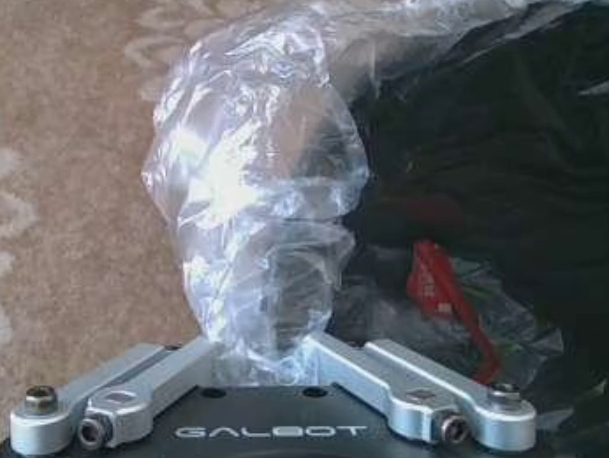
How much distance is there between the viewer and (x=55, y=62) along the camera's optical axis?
1.999 ft

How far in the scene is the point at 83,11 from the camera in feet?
2.12

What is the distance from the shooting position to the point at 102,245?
539 mm

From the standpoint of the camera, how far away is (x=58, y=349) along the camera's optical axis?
1.617ft

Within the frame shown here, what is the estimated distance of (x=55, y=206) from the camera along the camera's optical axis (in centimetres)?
54.3

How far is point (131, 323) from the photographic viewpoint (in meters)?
0.52

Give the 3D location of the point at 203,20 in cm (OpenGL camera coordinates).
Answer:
(-10.2, 21.1, -68.1)

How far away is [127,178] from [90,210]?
0.04 meters

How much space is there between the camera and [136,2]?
0.67 meters

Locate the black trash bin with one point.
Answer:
[562,214]

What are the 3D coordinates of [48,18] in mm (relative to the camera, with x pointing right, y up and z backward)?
(-247, 203, -632)

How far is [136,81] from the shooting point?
62.3 cm
